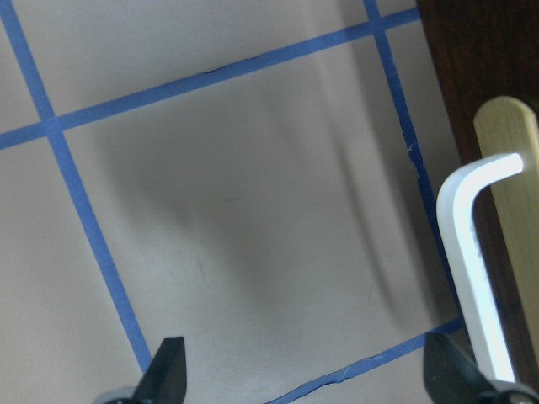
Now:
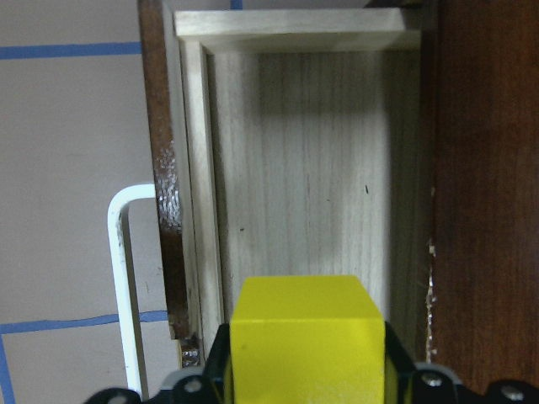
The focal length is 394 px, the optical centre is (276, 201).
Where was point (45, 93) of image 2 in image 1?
[179, 152]
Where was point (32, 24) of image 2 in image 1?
[150, 78]
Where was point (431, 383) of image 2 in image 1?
on the gripper
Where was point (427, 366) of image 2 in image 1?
on the gripper
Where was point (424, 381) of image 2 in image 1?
on the gripper
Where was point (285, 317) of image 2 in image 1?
out of view
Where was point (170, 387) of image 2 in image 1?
on the gripper
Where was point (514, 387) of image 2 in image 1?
on the gripper
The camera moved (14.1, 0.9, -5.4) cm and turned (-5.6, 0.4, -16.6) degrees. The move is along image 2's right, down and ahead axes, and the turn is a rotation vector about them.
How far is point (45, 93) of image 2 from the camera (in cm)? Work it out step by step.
Same point in image 1: (179, 152)
Lens distortion: small
Corrected for the turn = (179, 152) rotated by (5.6, -0.4, 16.6) degrees = (198, 86)
Disparity in x = 198 - 45 = 153 px
Pixels from centre = 198 - 276 = -78 px
Depth = (focal length × move right - pixels from centre × move ahead) / disparity = (394 × 14.1 - (-78) × (-5.4)) / 153 = (5555.4 - 421.2) / 153 = 5134.2 / 153 = 33.6 cm
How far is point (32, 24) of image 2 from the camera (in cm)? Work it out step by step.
Same point in image 1: (150, 78)
Lens distortion: small
Corrected for the turn = (150, 78) rotated by (5.6, -0.4, 16.6) degrees = (190, 1)
Disparity in x = 190 - 32 = 158 px
Pixels from centre = 190 - 276 = -86 px
Depth = (focal length × move right - pixels from centre × move ahead) / disparity = (394 × 14.1 - (-86) × (-5.4)) / 158 = (5555.4 - 464.4) / 158 = 5091 / 158 = 32.2 cm
